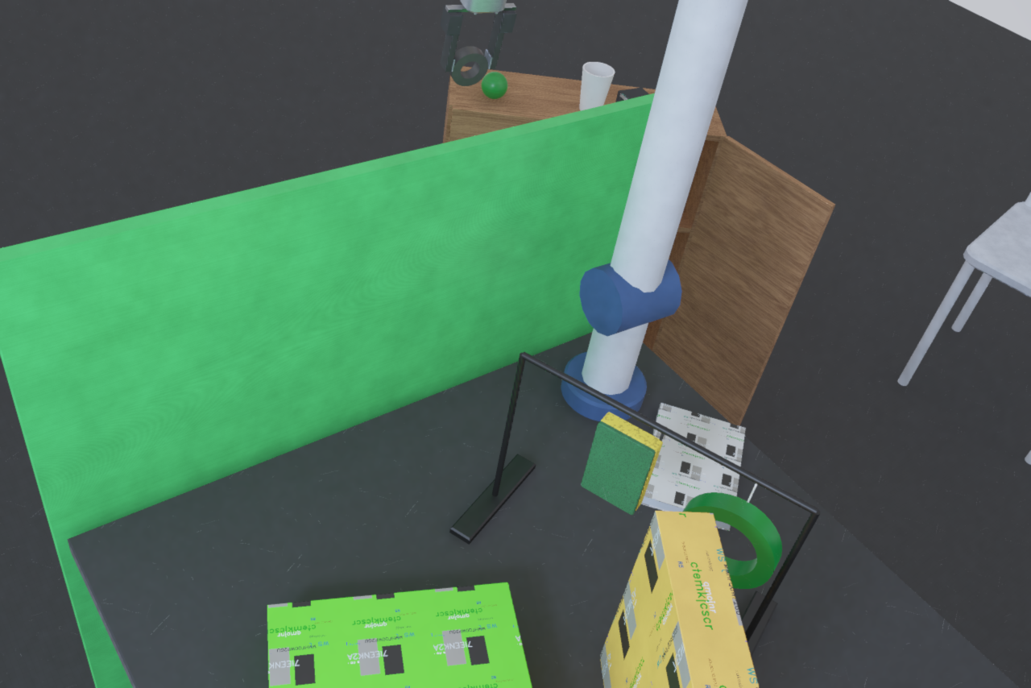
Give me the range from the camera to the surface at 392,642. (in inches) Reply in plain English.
Approximately 40.4 inches.
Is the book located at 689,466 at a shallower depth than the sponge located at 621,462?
no
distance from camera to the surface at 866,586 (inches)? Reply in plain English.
Approximately 49.0 inches.
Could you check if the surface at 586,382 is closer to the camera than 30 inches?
no
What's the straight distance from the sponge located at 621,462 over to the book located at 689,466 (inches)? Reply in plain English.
Straight line: 11.9 inches.
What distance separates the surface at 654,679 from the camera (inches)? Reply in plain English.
I'd say 35.6 inches.
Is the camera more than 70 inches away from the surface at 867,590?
no
